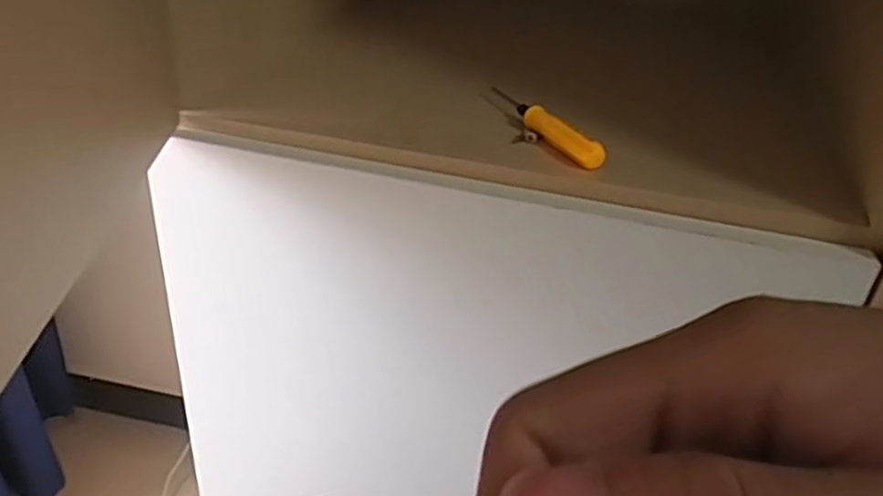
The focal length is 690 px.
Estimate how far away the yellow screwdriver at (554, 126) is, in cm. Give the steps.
Edges: (491, 88), (605, 161)
Physical size across the view ≈ 8.5 cm
Size in pixels = √((605 - 491)² + (161 - 88)²) = 135 px
Distance = focal length × physical size / size in pixels = 690 × 8.5 / 135 = 43.4 cm
